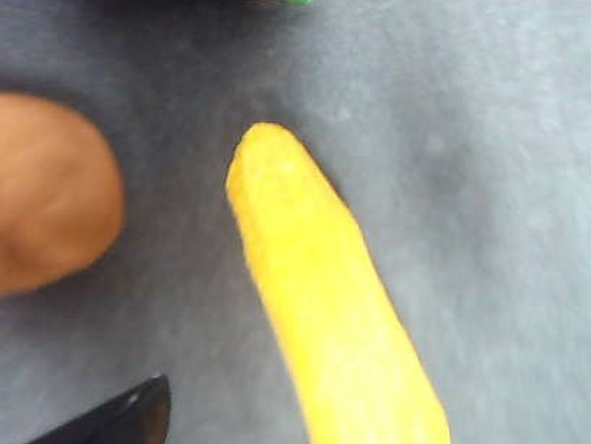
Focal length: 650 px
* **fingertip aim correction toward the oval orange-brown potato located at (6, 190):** 10.5 cm left and 2.7 cm up
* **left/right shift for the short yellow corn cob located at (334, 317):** 1.8 cm left
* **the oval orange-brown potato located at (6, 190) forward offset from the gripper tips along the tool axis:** 5.9 cm
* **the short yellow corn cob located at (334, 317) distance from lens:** 20.9 cm
